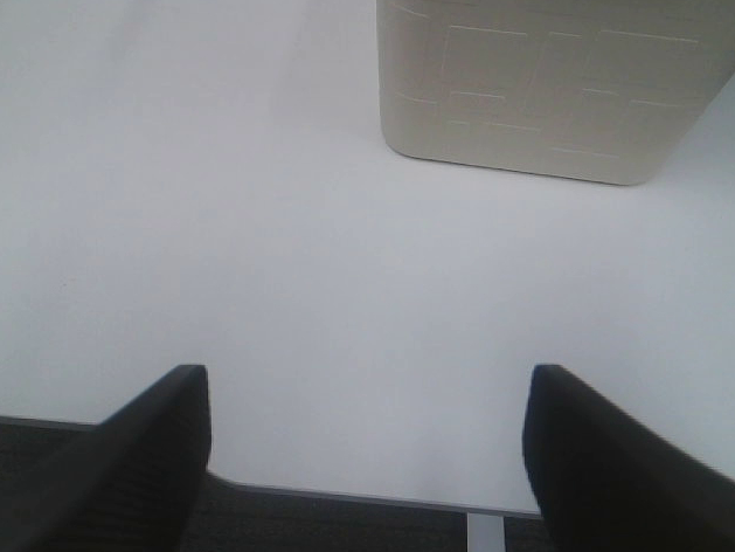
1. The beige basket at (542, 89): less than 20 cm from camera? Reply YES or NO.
NO
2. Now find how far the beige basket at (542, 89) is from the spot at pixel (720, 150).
18.4 cm
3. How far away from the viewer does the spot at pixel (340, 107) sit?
45.3 cm
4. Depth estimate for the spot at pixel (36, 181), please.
40.6 cm
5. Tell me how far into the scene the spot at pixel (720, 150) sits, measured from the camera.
43.5 cm
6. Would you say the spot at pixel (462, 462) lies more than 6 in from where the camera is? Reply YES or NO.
YES
